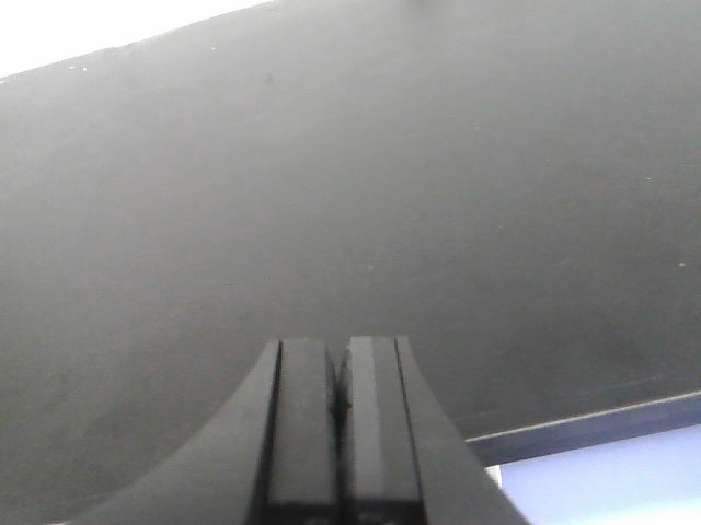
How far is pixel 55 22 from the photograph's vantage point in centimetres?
77.9

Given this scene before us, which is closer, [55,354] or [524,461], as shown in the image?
[524,461]

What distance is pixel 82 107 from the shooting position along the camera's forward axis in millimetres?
642

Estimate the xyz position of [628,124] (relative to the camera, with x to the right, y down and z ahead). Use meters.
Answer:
(0.191, -0.075, 0.359)

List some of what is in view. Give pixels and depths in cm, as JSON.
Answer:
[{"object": "black table", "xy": [329, 197], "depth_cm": 37.6}]

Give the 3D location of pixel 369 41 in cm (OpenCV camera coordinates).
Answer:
(3.4, -21.3, 58.4)

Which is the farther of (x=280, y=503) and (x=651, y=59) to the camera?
(x=651, y=59)

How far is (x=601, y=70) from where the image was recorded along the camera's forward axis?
420 millimetres

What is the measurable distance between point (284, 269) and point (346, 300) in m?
0.051

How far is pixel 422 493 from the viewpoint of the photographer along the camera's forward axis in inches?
2.74

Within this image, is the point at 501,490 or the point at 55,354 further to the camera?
the point at 55,354

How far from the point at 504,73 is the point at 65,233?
378 millimetres

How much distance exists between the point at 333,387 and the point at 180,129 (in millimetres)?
474

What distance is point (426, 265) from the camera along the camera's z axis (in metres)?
0.302

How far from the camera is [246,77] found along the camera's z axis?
0.590 meters

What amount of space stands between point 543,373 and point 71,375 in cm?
24.6

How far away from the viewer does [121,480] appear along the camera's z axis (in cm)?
24.3

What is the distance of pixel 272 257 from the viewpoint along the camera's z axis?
1.117 ft
